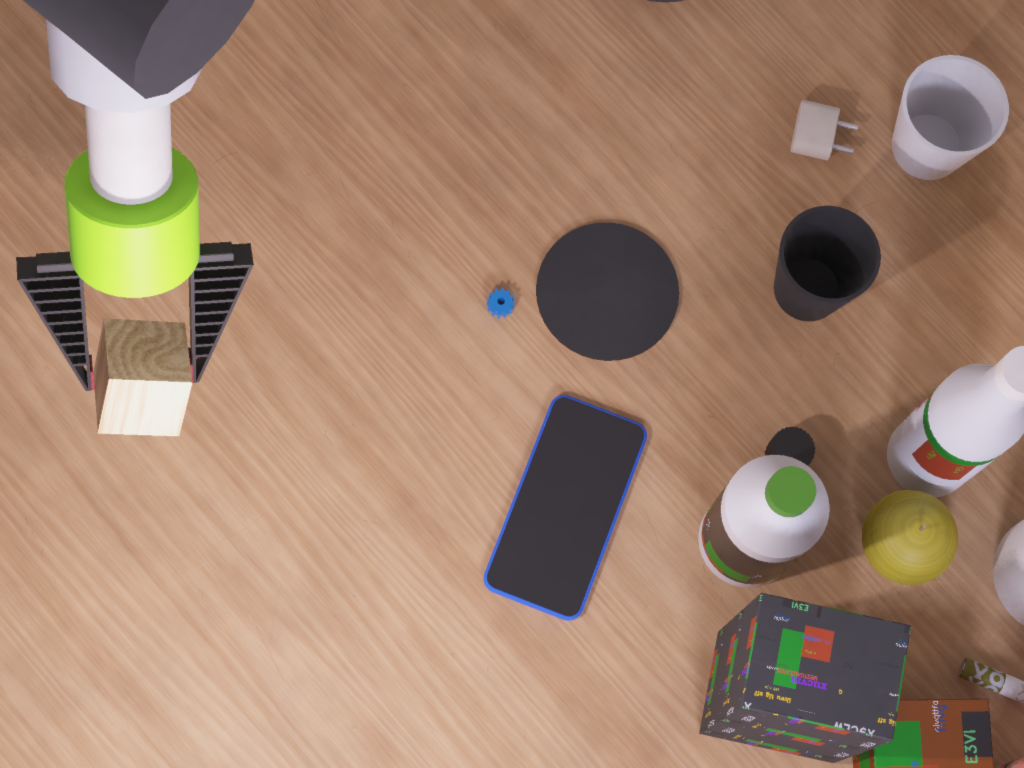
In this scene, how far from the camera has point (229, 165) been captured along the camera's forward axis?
1.48 metres

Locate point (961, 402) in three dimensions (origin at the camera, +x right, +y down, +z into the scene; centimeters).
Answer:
(28.4, 1.2, 129.6)

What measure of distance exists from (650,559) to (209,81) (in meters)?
0.47

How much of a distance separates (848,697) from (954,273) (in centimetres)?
39.0

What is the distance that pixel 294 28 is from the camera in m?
1.51

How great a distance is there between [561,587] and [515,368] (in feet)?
0.53

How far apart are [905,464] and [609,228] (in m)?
0.27

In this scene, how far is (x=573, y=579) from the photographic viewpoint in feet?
4.62

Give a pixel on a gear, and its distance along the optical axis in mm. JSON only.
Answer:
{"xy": [498, 307], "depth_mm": 1453}

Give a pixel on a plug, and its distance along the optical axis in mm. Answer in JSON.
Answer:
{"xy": [818, 130], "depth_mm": 1496}

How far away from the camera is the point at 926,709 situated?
4.406 ft

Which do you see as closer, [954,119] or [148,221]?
[148,221]

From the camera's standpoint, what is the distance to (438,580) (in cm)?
141.1

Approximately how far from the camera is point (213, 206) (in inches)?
57.91

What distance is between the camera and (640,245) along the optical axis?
147.8cm

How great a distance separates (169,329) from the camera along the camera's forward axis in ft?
3.93

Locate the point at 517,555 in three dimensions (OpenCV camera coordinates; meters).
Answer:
(0.004, 0.118, 1.410)

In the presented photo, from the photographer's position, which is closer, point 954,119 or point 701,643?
point 701,643

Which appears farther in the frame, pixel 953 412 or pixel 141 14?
pixel 953 412
